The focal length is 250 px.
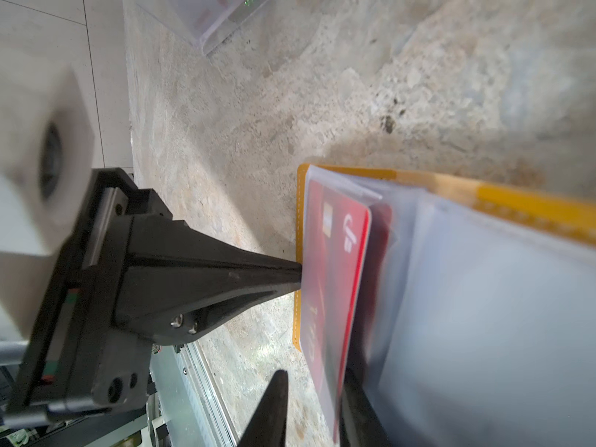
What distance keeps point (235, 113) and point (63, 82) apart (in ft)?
0.414

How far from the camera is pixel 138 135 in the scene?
17.83 inches

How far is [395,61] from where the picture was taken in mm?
92

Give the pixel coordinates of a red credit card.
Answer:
(331, 271)

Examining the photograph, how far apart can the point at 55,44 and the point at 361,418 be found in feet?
2.144

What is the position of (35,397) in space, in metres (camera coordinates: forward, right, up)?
(0.081, -0.085, -0.052)

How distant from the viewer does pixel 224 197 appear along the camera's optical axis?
0.219m

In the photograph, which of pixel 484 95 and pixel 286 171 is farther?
pixel 286 171

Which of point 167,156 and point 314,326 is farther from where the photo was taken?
point 167,156

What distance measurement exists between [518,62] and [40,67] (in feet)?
0.383

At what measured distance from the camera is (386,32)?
0.308ft

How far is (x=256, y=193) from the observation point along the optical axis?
0.176 metres

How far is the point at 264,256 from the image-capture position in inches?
4.94

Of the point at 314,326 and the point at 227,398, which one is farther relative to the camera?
the point at 227,398

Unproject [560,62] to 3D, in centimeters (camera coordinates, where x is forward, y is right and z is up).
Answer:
(6.1, 6.3, 3.6)

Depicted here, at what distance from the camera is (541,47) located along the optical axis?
0.207 ft

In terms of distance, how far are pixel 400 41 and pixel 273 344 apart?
178mm

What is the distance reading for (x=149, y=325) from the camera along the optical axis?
0.337 ft
